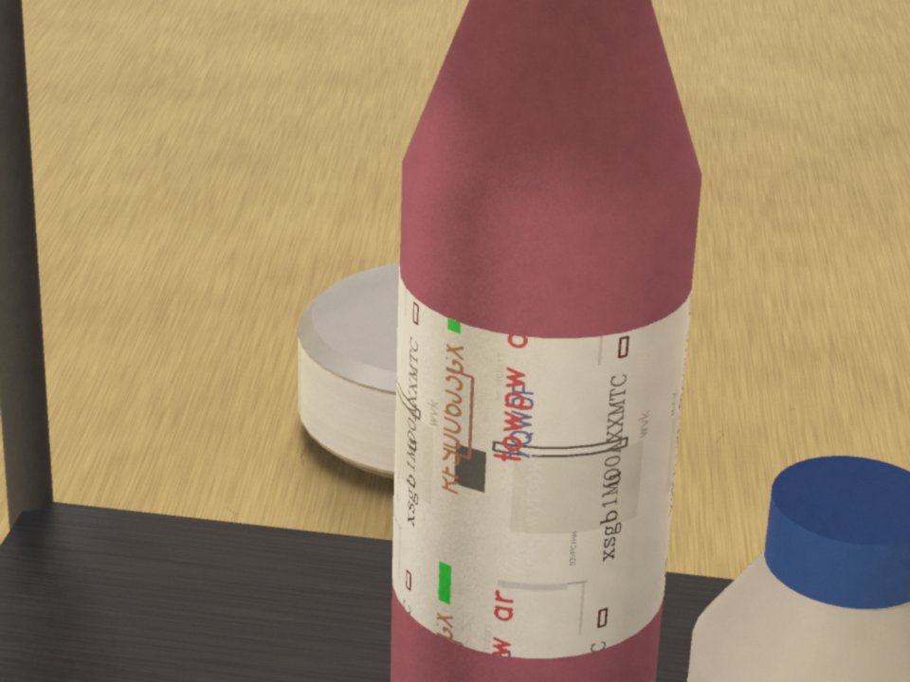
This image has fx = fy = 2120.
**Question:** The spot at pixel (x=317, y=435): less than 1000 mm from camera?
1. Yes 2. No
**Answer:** 1.

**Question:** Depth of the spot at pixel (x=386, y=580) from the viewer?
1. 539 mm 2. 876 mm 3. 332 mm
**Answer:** 1.

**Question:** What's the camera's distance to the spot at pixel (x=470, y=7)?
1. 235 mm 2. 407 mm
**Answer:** 2.

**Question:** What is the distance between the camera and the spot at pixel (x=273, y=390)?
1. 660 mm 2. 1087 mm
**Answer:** 1.

